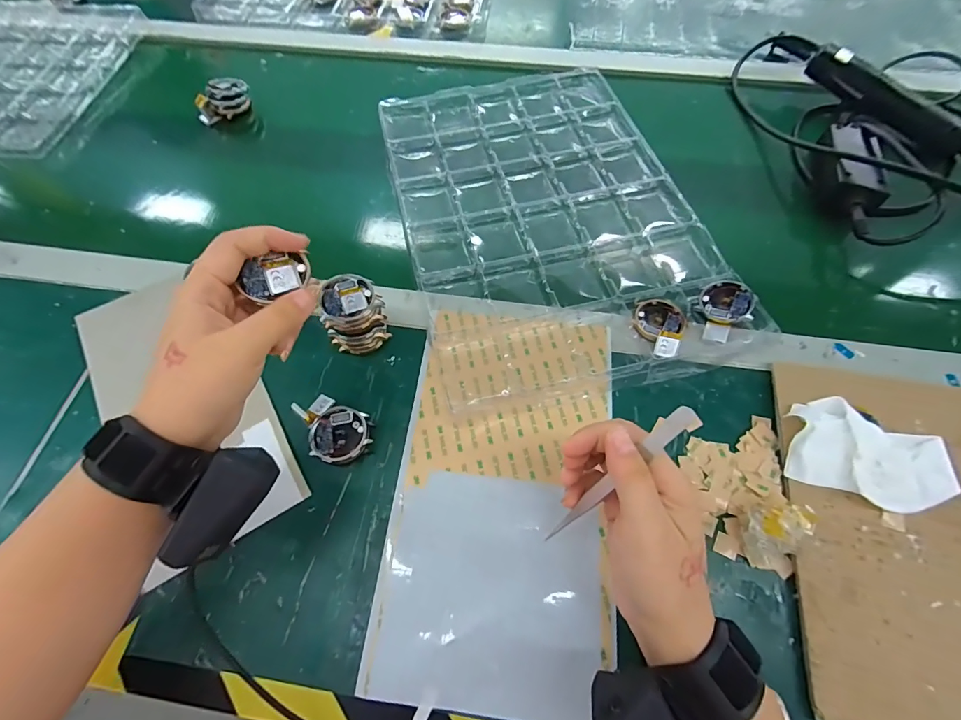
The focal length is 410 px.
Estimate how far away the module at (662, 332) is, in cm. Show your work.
Endpoints: (658, 299), (658, 358)
Real size ≈ 5.3 cm
Size in pixels = 358 - 299 = 59 px
Depth = focal length · real size / size in pixels = 410 · 5.3 / 59 = 36.8 cm
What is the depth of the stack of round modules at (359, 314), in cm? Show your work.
Endpoints: (354, 274), (354, 354)
Real size ≈ 7.0 cm
Size in pixels = 354 - 274 = 80 px
Depth = focal length · real size / size in pixels = 410 · 7.0 / 80 = 35.9 cm
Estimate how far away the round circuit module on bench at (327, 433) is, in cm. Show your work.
Endpoints: (296, 414), (368, 414)
Real size ≈ 5.9 cm
Size in pixels = 368 - 296 = 72 px
Depth = focal length · real size / size in pixels = 410 · 5.9 / 72 = 33.6 cm
